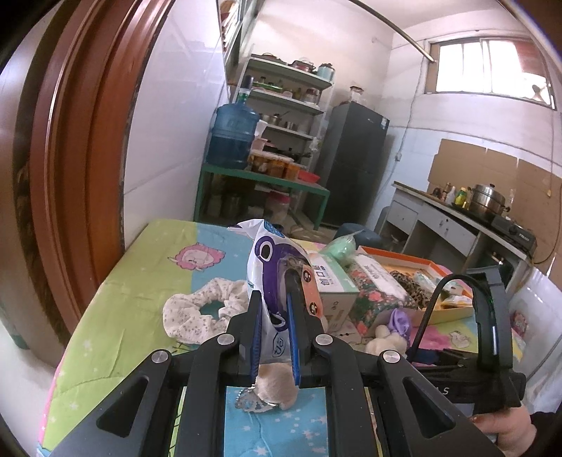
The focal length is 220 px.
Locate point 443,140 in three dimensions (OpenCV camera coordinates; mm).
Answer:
(1588, -953, 1447)

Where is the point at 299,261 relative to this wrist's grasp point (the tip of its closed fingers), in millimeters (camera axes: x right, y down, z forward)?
(15, -21, 16)

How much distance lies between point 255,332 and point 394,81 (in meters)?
3.37

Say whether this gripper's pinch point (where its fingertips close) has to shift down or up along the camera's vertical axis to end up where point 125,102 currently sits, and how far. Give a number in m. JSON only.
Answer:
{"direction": "up", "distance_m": 0.213}

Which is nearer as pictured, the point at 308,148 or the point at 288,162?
the point at 288,162

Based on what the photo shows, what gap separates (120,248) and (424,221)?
1.53 m

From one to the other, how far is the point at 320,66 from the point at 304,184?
169.7 cm

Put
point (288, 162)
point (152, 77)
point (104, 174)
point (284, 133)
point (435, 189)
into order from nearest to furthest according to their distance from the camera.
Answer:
point (104, 174) < point (152, 77) < point (288, 162) < point (435, 189) < point (284, 133)

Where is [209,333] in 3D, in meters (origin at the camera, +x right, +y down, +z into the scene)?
(-0.060, 0.082, 0.174)

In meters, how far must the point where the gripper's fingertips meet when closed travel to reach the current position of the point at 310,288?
0.03

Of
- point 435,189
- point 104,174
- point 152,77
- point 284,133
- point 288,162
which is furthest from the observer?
point 284,133

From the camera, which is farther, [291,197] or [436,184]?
[291,197]

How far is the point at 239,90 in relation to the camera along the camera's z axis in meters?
1.04

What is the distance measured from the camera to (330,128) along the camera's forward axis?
2.27 metres

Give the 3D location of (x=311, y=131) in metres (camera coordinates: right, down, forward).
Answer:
(0.404, -1.306, 2.349)

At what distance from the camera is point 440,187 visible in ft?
4.95

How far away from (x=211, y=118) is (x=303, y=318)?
1.17 meters

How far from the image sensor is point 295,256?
145mm

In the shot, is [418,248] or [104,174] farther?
[418,248]

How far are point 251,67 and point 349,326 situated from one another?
2.65m

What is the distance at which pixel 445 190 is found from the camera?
1.43 m

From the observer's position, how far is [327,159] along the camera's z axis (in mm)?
2285

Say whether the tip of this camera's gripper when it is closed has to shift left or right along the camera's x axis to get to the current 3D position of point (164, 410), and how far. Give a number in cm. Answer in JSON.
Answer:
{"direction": "left", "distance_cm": 3.4}

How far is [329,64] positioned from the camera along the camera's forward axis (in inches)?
71.04

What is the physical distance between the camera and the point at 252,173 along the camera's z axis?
1203mm

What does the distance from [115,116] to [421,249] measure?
1.75m

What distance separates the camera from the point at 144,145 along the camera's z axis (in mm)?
295
